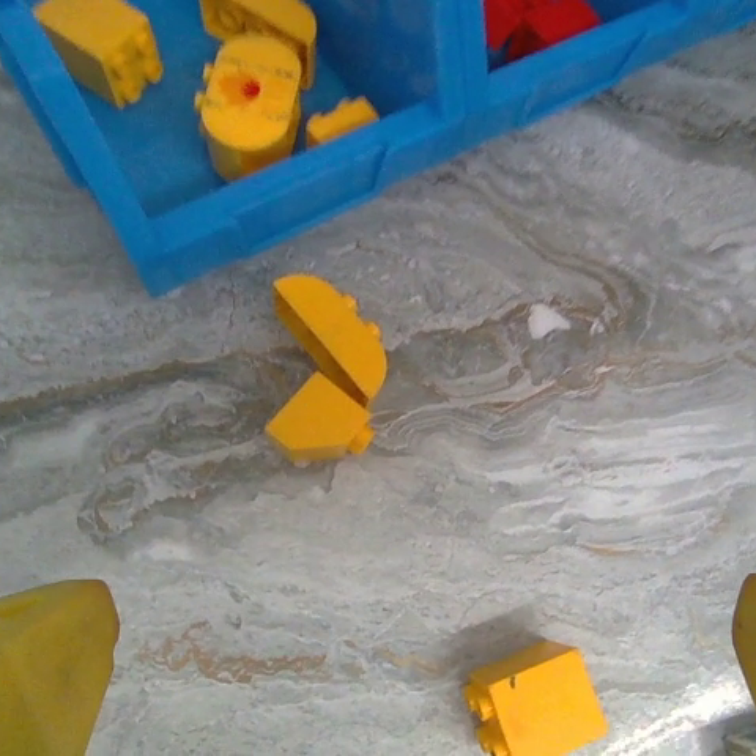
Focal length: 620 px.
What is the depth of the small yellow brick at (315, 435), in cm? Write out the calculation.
Physical size ≈ 3.6 cm
Endpoints: (292, 461), (350, 399)
Size in pixels = √((350 - 292)² + (461 - 399)²) = 85 px
Distance from the camera = focal length · physical size / size in pixels = 620 · 3.6 / 85 = 26.3 cm
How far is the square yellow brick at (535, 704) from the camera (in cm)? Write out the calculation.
Physical size ≈ 4.6 cm
Endpoints: (478, 726), (590, 684)
Size in pixels = √((590 - 478)² + (726 - 684)²) = 120 px
Distance from the camera = focal length · physical size / size in pixels = 620 · 4.6 / 120 = 23.8 cm
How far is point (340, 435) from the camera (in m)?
0.244
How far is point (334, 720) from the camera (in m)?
0.241
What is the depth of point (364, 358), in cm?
25.3
